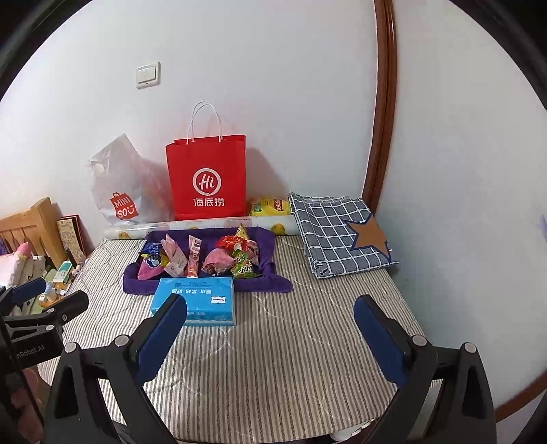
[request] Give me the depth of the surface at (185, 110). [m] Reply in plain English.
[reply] The surface at (185, 110) has a depth from the camera of 0.543 m.
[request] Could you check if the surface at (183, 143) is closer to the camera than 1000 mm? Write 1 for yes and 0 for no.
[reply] 1
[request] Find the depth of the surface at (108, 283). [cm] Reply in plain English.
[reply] In this image, the depth of the surface at (108, 283) is roughly 42.1 cm.
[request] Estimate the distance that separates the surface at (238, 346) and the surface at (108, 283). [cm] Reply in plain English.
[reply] The 3D distance between the surface at (238, 346) and the surface at (108, 283) comes to 38.6 cm.
